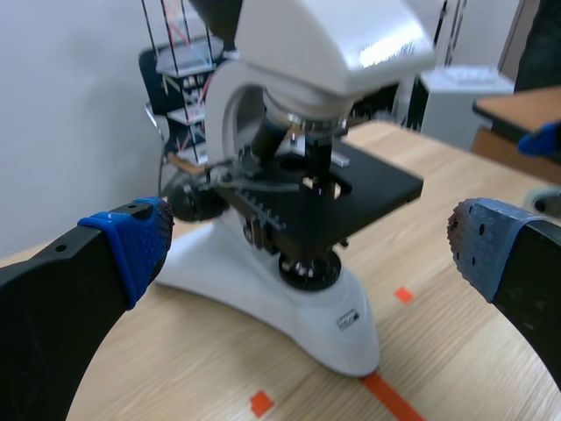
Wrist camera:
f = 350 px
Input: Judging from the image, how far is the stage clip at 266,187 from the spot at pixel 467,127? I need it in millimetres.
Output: Around 2103 mm
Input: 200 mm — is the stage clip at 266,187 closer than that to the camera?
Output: Nope
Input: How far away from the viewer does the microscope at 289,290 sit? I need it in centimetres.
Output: Around 34.3 cm
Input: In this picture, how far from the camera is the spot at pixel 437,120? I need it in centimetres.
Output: Around 200.3 cm
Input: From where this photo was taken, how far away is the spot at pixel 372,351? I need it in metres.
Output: Around 0.333 m
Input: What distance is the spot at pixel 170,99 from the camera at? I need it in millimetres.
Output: Around 1259 mm
